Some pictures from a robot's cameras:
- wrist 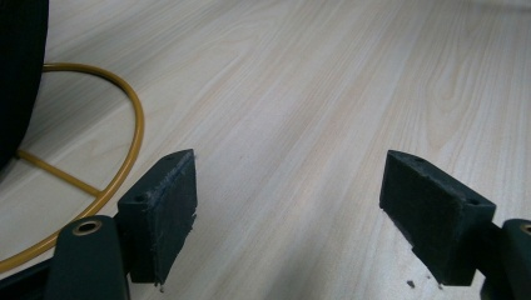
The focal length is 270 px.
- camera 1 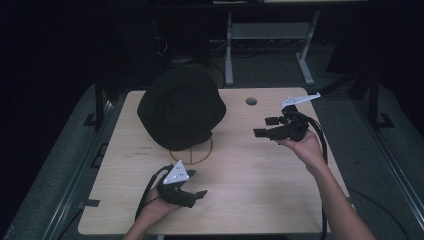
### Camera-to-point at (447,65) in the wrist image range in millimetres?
224

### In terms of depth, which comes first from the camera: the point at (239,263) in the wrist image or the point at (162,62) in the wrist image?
point at (239,263) in the wrist image

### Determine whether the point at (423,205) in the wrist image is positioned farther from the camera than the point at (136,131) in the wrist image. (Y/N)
N

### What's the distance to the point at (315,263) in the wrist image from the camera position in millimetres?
132

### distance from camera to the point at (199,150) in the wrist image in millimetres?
170

